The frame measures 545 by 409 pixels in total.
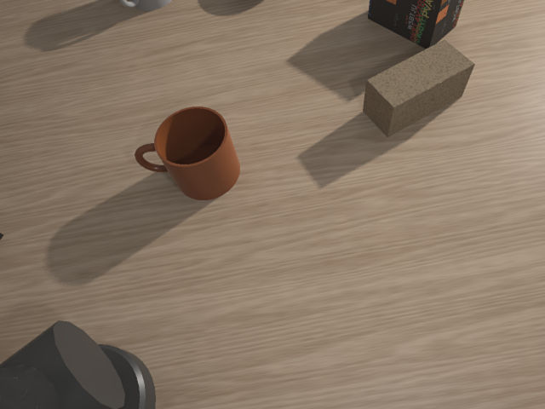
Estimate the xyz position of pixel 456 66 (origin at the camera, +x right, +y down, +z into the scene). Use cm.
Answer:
(23.0, -17.4, 50.9)

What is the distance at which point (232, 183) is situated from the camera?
0.530 m

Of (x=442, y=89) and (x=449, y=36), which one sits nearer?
(x=442, y=89)

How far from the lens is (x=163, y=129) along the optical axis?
19.66 inches

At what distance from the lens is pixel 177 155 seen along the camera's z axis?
546mm

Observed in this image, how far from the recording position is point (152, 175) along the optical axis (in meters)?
0.559

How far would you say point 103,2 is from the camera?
2.503 ft

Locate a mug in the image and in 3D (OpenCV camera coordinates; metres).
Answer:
[192,146], at (-0.110, -0.080, 0.560)

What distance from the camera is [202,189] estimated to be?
505 millimetres

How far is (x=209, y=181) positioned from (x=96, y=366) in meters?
0.234

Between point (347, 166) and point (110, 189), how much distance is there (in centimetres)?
32.3

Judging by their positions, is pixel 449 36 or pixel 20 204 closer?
pixel 20 204

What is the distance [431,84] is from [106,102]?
0.475 meters

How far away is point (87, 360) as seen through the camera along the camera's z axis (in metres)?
0.338

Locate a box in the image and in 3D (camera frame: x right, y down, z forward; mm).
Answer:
(416,87), at (178, -144, 500)

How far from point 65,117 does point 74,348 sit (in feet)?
1.390

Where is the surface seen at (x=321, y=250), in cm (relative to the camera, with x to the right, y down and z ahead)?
(5.8, 5.5, 47.7)

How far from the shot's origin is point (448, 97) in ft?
1.772

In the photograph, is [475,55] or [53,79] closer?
[475,55]
